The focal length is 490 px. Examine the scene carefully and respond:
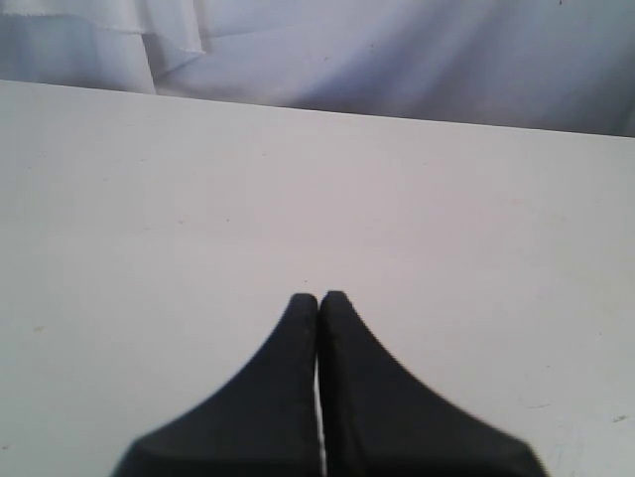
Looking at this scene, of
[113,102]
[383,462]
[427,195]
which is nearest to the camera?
[383,462]

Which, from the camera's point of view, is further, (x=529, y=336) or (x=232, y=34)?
(x=232, y=34)

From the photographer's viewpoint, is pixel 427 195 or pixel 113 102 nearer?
pixel 427 195

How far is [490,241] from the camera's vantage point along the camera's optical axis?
1.474 feet

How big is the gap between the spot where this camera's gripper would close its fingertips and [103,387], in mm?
239

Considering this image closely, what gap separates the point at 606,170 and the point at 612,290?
0.234 m

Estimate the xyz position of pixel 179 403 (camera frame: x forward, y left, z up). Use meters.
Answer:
(0.298, 0.083, -0.113)

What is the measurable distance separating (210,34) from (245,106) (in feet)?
0.674

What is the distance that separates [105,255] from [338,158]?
277mm

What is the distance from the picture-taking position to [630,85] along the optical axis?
808mm

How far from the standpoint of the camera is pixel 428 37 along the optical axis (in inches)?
30.84

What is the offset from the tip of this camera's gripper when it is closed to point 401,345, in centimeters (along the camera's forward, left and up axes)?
(22.4, -5.8, -5.9)

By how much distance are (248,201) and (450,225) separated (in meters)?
0.198

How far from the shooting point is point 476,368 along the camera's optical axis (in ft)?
1.086

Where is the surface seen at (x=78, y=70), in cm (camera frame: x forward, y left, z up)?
(80.1, 38.4, 23.7)

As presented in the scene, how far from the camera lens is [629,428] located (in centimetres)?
30.0

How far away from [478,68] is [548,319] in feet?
1.831

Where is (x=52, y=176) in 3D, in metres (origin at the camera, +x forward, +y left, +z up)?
(0.505, 0.270, 0.041)

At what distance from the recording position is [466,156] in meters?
0.589

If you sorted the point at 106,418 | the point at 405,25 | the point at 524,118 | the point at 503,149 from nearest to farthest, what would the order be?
the point at 106,418 → the point at 503,149 → the point at 405,25 → the point at 524,118

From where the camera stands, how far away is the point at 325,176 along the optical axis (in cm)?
53.3

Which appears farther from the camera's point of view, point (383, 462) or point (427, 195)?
point (427, 195)

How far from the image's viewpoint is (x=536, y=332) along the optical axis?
361 millimetres

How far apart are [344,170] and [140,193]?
0.217m

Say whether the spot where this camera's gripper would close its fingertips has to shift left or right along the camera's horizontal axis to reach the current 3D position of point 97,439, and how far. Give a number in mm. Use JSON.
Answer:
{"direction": "left", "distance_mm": 124}

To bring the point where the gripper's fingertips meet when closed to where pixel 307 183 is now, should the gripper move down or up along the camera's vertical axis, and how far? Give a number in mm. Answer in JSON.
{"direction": "up", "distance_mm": 67}

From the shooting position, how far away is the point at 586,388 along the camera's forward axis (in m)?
0.323
